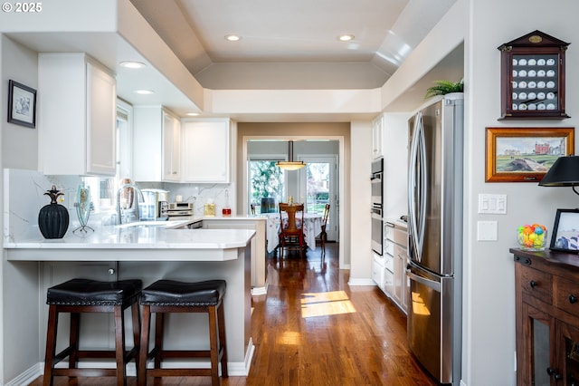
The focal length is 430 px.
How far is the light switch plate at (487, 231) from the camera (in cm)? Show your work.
Endpoints: (476, 231), (497, 231)
Physical size ~ 12.0 cm
Apparent size = 497 - 476 = 21 px
Distance = focal length * physical size / apparent size = 430 * 12.0 / 21 = 245.7 cm
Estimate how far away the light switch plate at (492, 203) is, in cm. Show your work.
Endpoints: (478, 203), (506, 203)
Physical size ~ 16.4 cm
Apparent size = 506 - 478 = 28 px
Distance = focal length * physical size / apparent size = 430 * 16.4 / 28 = 251.9 cm
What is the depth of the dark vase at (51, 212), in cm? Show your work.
Endpoints: (53, 185), (53, 239)
Physical size ~ 33.7 cm
Apparent size = 239 - 185 = 54 px
Distance = focal length * physical size / apparent size = 430 * 33.7 / 54 = 268.4 cm
